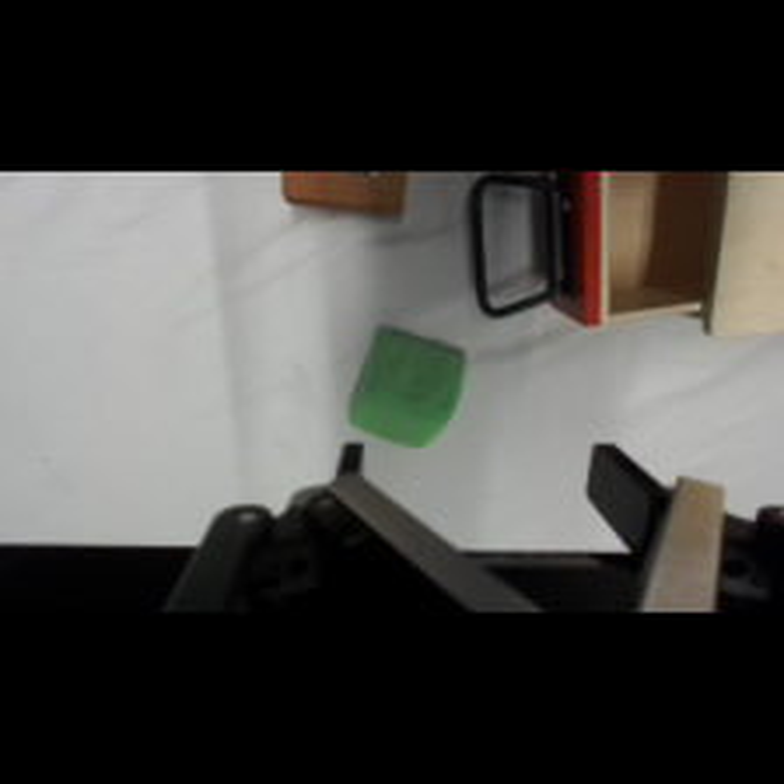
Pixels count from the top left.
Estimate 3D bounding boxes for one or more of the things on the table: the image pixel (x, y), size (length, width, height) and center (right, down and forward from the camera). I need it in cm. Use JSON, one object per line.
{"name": "green block", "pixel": [407, 390], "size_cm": [9.5, 8.6, 4.0], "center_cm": [1.3, -0.1, 37.5]}

